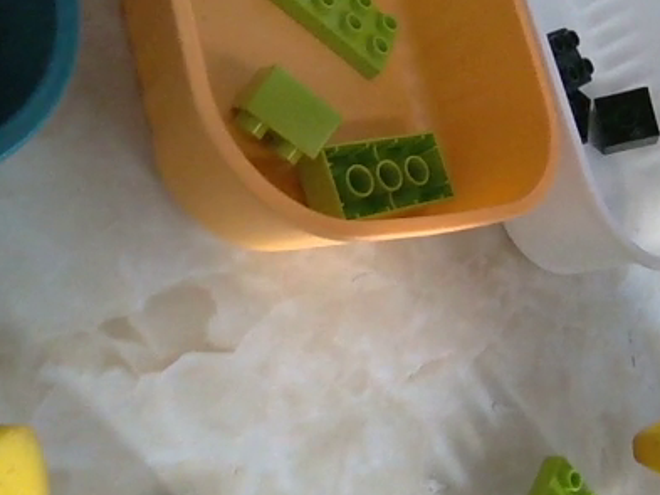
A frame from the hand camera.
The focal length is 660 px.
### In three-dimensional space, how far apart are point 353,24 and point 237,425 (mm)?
179 millimeters

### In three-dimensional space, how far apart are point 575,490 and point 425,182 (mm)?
156 millimeters

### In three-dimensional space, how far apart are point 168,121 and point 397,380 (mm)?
138 millimeters

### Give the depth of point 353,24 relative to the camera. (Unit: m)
0.295 meters

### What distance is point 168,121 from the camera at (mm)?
213 millimeters

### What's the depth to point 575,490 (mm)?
295 millimeters

